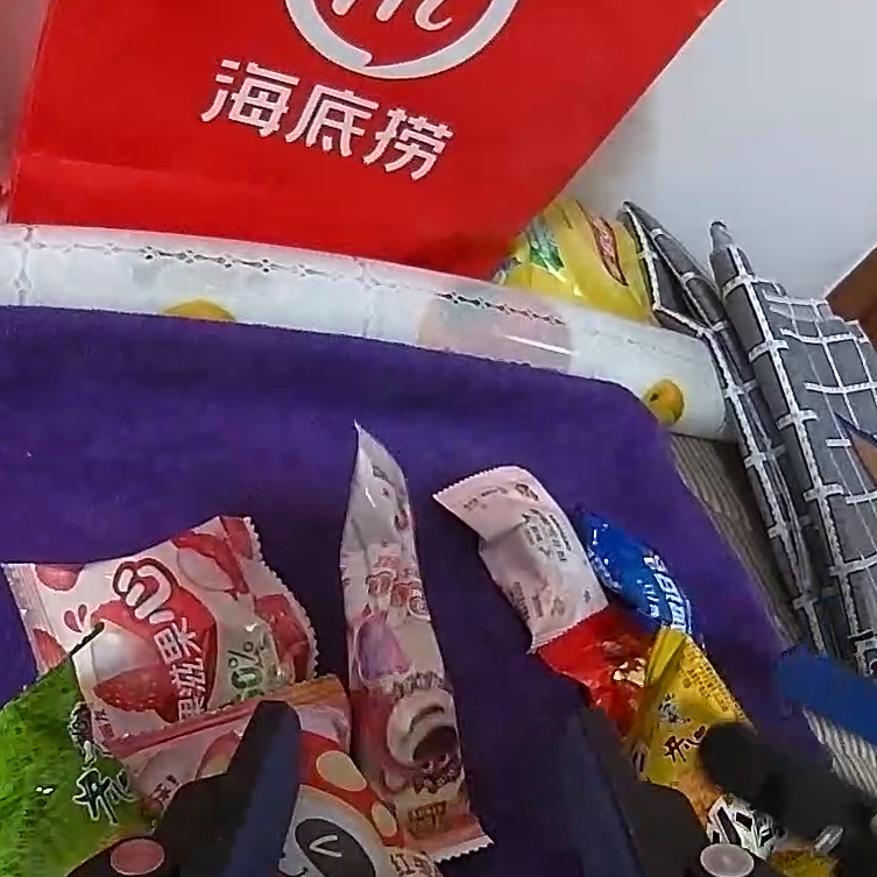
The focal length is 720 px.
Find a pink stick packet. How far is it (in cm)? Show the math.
Location: (401, 666)
Edge pixels: (347, 657), (436, 637)
Apparent span = √((436 − 347)² + (657 − 637)²) = 91 px
Real span ≈ 2.5 cm
Distance from the camera = focal length × real span ÷ apparent span = 720 × 2.5 ÷ 91 = 19.8 cm
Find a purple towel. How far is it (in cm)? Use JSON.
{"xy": [139, 458], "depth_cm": 20.9}
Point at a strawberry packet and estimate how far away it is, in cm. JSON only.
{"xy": [161, 622], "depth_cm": 16.5}
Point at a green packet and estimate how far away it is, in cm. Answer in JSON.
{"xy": [22, 783], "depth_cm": 10.9}
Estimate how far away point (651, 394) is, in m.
0.351
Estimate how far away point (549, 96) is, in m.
0.241
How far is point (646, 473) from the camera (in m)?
0.311
